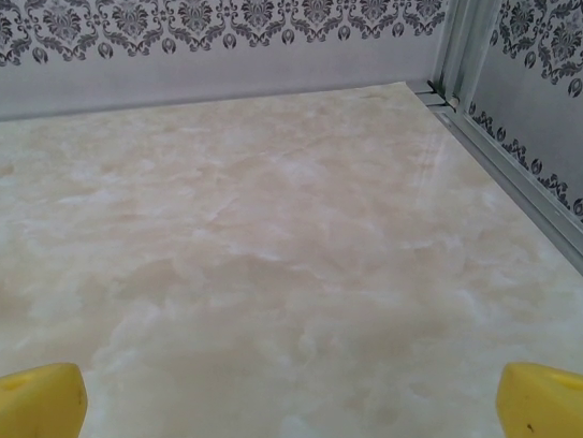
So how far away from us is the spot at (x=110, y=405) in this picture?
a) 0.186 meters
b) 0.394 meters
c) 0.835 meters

a

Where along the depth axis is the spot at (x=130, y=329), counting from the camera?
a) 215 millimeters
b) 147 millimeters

a

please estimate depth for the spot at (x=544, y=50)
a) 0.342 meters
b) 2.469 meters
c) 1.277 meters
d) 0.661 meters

a

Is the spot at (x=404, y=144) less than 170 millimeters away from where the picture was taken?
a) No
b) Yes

a

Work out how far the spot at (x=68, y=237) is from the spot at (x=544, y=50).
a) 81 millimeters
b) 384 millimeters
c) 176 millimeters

b

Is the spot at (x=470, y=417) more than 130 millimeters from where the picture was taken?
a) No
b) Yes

b

